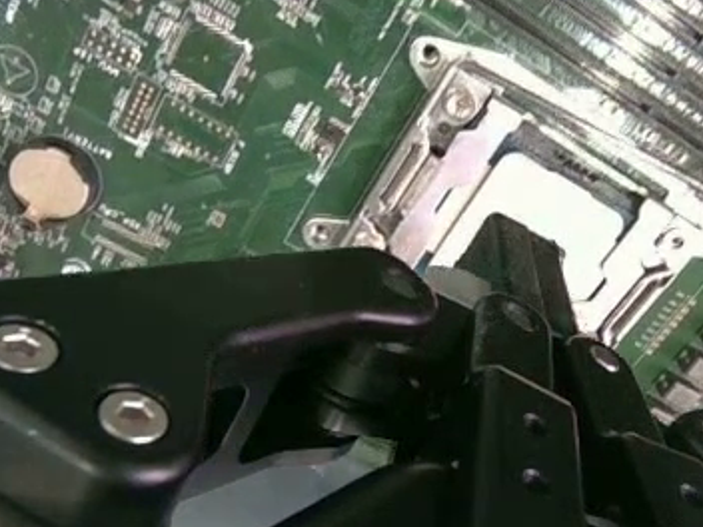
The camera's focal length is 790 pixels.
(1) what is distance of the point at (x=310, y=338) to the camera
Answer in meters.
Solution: About 0.097 m.
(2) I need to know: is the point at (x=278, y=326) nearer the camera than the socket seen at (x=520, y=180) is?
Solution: Yes.
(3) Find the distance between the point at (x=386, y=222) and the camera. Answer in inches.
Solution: About 8.4 in.
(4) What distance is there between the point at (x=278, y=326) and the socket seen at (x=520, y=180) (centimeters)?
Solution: About 12.4 cm.
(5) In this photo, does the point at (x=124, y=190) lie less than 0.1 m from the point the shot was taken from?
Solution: No.
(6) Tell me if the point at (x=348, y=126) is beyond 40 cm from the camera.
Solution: No.
